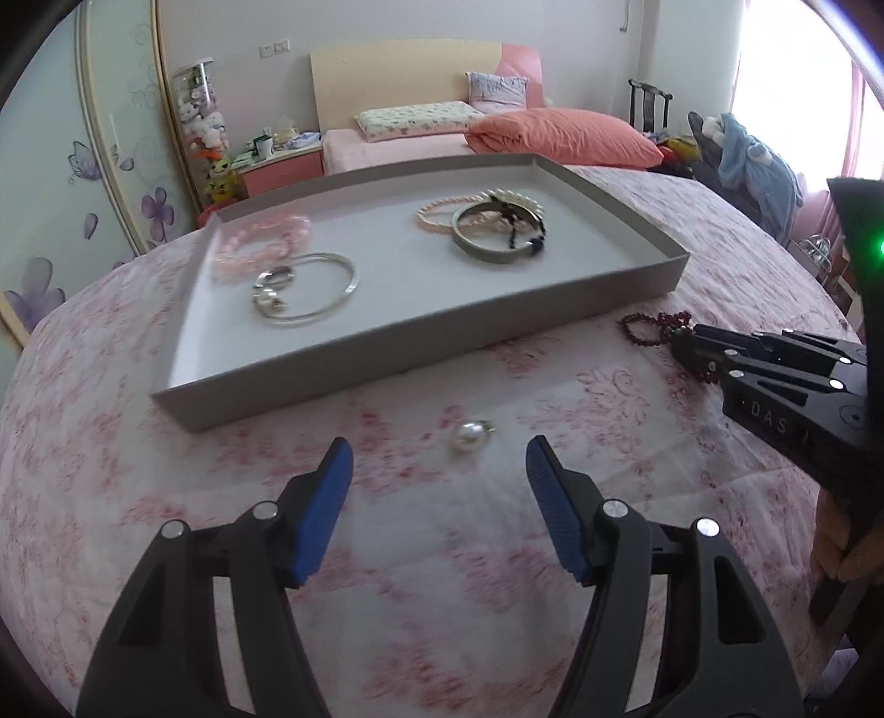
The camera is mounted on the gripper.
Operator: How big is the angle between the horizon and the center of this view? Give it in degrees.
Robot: 51
